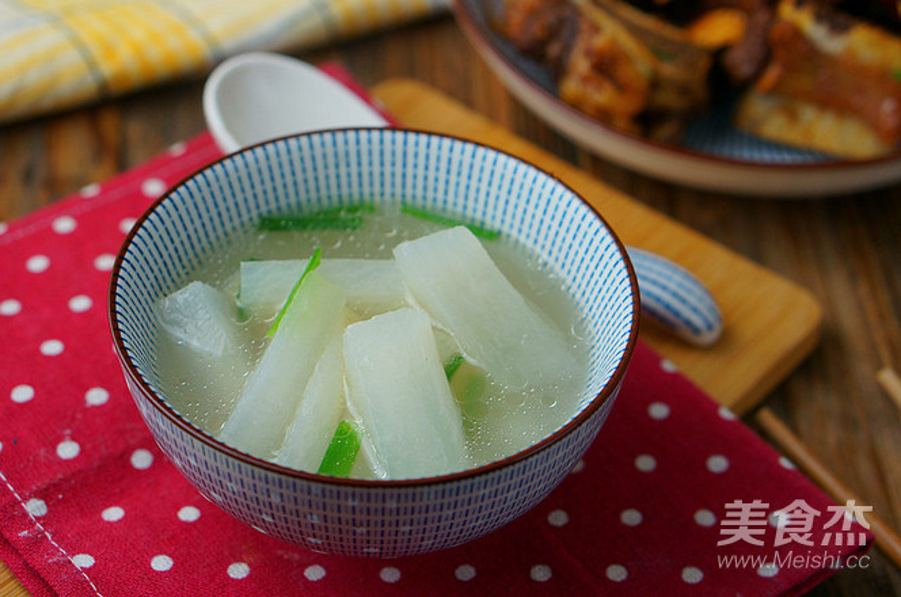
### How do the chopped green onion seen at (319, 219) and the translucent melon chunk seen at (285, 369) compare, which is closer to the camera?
the translucent melon chunk

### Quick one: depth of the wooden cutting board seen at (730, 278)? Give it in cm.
42.2 cm

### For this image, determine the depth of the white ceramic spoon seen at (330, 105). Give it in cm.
44.7 cm

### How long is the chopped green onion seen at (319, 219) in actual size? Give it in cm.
3.0 cm

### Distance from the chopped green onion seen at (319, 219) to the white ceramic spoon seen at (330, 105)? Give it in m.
0.094 m

